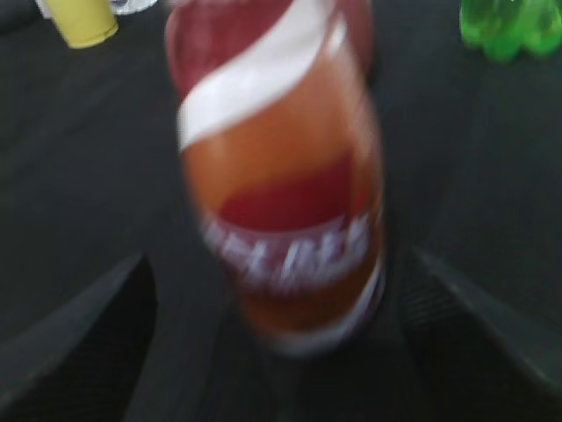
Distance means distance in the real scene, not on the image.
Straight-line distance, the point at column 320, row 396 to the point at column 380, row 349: 1.2in.
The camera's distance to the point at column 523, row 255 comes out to 7.6in.
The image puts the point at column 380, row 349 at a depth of 6.9in.
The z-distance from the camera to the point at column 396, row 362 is 6.7in.
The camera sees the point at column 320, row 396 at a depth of 6.6in.
